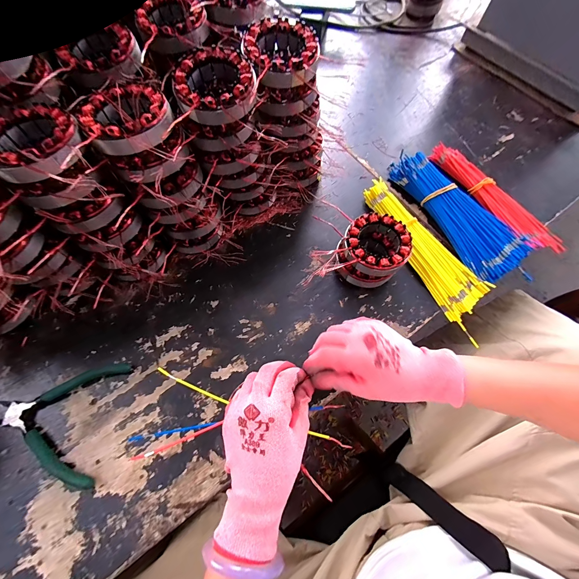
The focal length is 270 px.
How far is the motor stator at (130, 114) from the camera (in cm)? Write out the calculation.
Endpoints: (76, 117), (174, 117)
Physical size ≈ 10.0 cm
Size in pixels = 174 - 76 = 98 px
Distance from the camera = focal length * physical size / size in pixels = 270 * 10.0 / 98 = 27.6 cm
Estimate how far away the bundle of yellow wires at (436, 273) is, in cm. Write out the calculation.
Endpoints: (373, 181), (478, 347)
Physical size ≈ 30.3 cm
Size in pixels = sqrt((478 - 373)^2 + (347 - 181)^2) = 196 px
Distance from the camera = focal length * physical size / size in pixels = 270 * 30.3 / 196 = 41.7 cm
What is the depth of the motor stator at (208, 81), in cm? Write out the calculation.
Endpoints: (172, 85), (256, 85)
Physical size ≈ 9.3 cm
Size in pixels = 256 - 172 = 84 px
Distance from the camera = focal length * physical size / size in pixels = 270 * 9.3 / 84 = 29.9 cm
